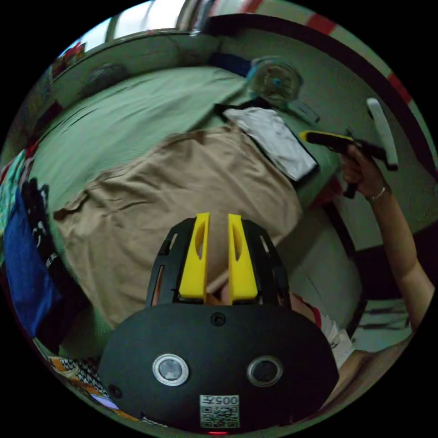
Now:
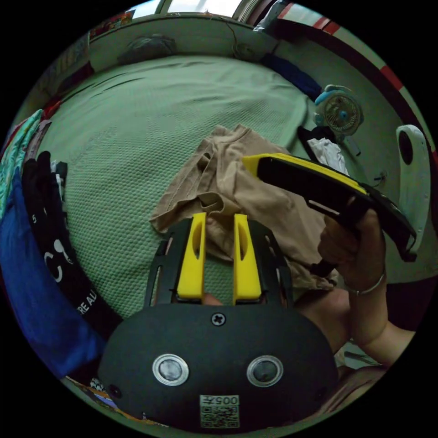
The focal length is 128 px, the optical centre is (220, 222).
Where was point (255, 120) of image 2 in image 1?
[171, 115]
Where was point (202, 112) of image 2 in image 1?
[126, 125]
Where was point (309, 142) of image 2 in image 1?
[223, 113]
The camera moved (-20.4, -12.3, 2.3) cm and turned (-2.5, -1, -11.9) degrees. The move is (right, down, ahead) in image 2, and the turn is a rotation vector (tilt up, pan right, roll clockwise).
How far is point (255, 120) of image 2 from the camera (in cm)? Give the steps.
In image 1: (171, 115)
Lens distortion: too large to triangulate
Depth by eye ≈ 32.6 cm
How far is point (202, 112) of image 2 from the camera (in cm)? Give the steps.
In image 1: (126, 125)
Lens distortion: too large to triangulate
Depth by eye ≈ 27.5 cm
